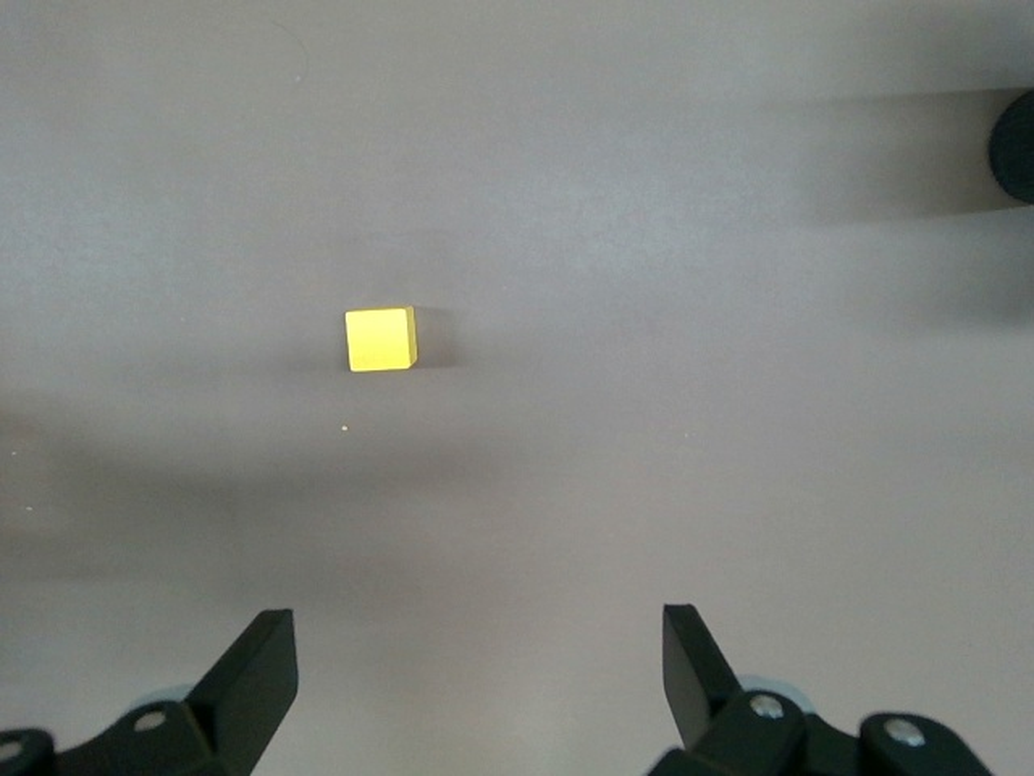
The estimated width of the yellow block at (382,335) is 2 in.
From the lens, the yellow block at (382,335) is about 20 in away.
